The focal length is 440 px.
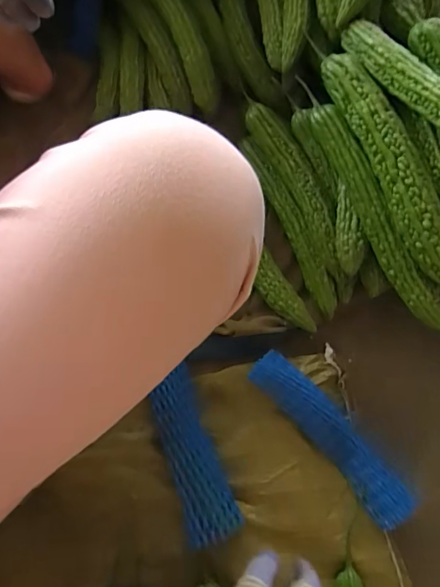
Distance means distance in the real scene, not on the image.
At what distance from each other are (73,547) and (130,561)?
69mm

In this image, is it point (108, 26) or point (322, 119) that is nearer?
point (322, 119)

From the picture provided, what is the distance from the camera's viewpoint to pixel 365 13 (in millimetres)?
519

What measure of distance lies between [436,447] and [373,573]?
0.538ft

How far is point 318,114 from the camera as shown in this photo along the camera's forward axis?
51.8 cm

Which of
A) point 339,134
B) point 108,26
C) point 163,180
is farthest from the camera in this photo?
point 108,26

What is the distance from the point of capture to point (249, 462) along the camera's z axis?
0.58m

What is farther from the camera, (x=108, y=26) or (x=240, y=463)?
(x=108, y=26)

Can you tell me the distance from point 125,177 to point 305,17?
0.47 m

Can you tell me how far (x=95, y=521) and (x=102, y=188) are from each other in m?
0.48

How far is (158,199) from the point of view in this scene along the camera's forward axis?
0.665 ft

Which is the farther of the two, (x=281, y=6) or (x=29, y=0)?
(x=281, y=6)

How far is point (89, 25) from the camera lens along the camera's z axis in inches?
28.08

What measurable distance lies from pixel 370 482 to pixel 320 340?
175 millimetres

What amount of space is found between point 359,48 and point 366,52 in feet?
0.04

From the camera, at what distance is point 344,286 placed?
0.60 metres

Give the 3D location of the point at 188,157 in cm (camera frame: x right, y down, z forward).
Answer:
(-1.6, -6.8, 20.9)

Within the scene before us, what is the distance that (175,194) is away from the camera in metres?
0.20

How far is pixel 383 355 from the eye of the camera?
600 millimetres

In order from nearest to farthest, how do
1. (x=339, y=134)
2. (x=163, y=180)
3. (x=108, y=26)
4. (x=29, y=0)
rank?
(x=163, y=180) < (x=29, y=0) < (x=339, y=134) < (x=108, y=26)

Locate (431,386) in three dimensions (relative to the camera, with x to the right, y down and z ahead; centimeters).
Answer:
(27.7, 11.8, 59.1)

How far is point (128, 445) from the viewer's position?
57.6 cm

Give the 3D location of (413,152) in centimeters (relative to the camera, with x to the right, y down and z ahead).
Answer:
(21.2, -15.6, 46.5)
